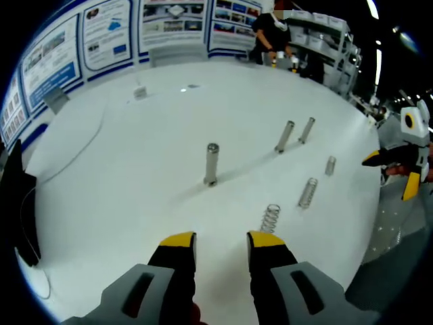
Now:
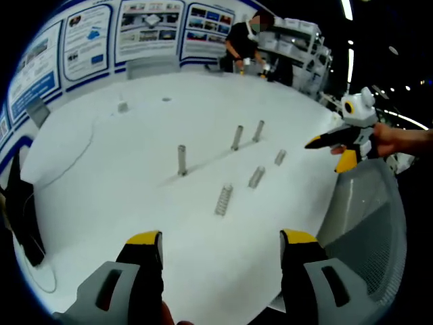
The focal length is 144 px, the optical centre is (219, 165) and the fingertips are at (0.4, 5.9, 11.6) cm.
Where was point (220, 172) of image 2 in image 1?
[261, 183]
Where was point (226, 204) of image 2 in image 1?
[273, 230]
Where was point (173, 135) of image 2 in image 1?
[201, 130]
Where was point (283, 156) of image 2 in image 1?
[333, 165]
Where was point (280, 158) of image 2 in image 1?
[331, 167]
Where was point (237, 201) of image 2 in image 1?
[284, 228]
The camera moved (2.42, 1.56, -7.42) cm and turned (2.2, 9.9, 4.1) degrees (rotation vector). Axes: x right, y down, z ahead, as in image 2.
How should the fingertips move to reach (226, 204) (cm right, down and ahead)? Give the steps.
Match in image 1: (273, 230)
Lens distortion: too large to triangulate
Depth ≈ 21.5 cm
Right of the camera ≈ 1.2 cm
Down from the camera ≈ 5.9 cm
Offset = (right, down, depth) - fingertips = (1.2, 5.9, 21.5) - (0.4, 5.9, 11.6) = (0.8, 0.0, 9.9) cm
Between the fingers? no
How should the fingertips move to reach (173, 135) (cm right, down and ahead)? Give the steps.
Match in image 1: (201, 130)
Lens distortion: small
Corrected for the turn = (201, 130) rotated by (-2.2, -9.9, -4.1) degrees = (173, 137)
Parallax in y = 137 - 135 = 2 px, too small to triangulate
Depth ≈ 31.9 cm
Right of the camera ≈ -10.6 cm
Down from the camera ≈ -7.1 cm
Offset = (right, down, depth) - fingertips = (-10.6, -7.1, 31.9) - (0.4, 5.9, 11.6) = (-11.0, -13.0, 20.3) cm
Between the fingers? no
